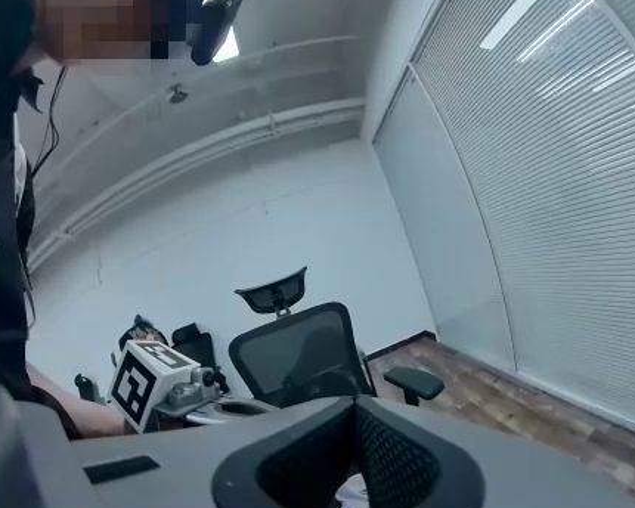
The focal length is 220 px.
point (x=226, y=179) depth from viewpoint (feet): 8.6
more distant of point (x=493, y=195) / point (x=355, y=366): point (x=493, y=195)
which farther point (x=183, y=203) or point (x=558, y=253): point (x=183, y=203)
